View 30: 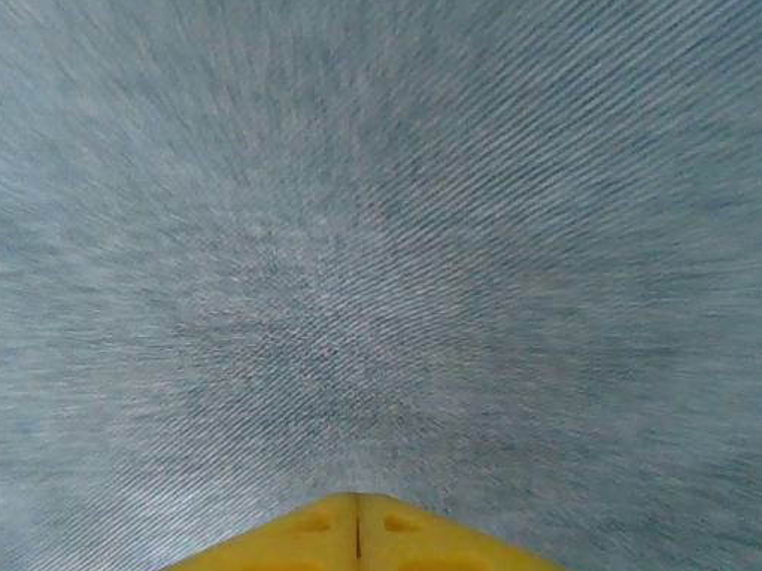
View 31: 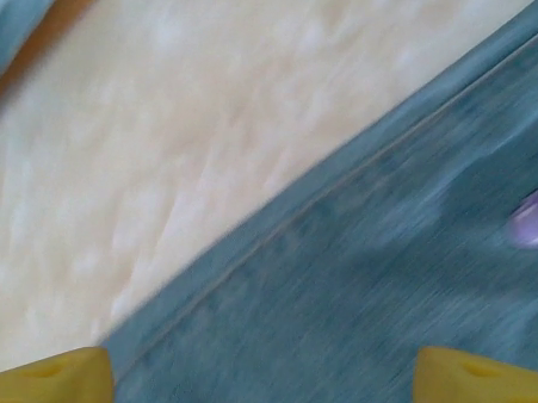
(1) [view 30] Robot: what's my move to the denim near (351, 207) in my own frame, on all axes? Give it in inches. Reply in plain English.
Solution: 0.0 inches left, 1.6 inches up and 1.3 inches forward, gripper frame.
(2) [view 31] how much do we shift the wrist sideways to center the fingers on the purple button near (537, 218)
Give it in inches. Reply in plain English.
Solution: Roughly 4.9 inches right.
